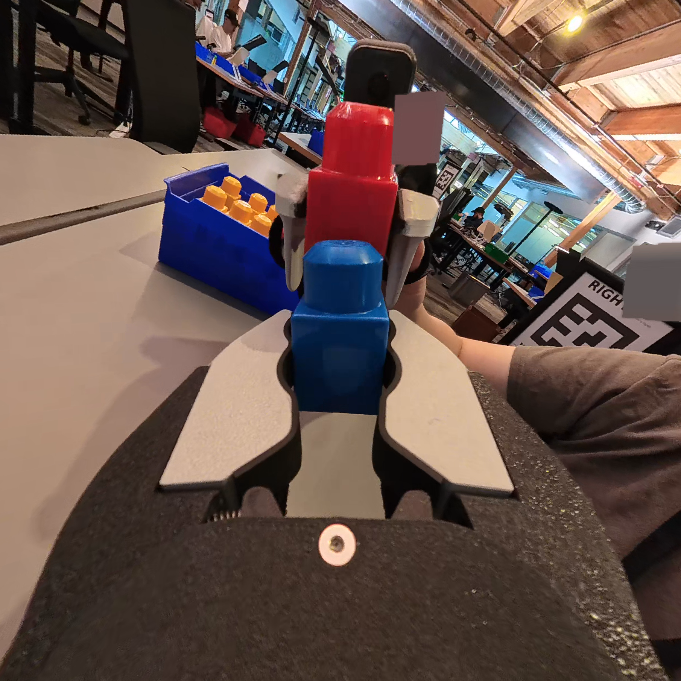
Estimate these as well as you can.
Tell me if the grey desk at (77, 303) is beyond 0.4 m from the camera. Answer yes or no. Answer: No
farther from camera: the spot at pixel (477, 271) than the spot at pixel (80, 134)? Answer yes or no. Answer: Yes
Work out how far the spot at pixel (616, 47) is from the camera's viewpoint. (Unit: m) Answer: 3.50 m
